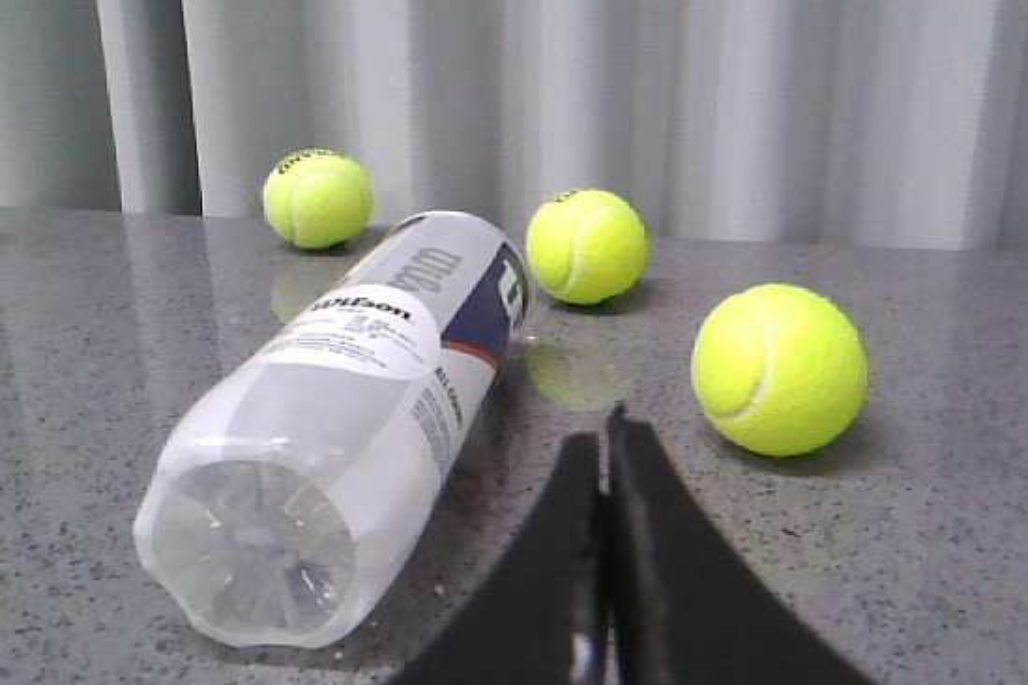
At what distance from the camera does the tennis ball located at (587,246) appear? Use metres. about 0.490 m
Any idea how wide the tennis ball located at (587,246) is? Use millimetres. about 68 mm
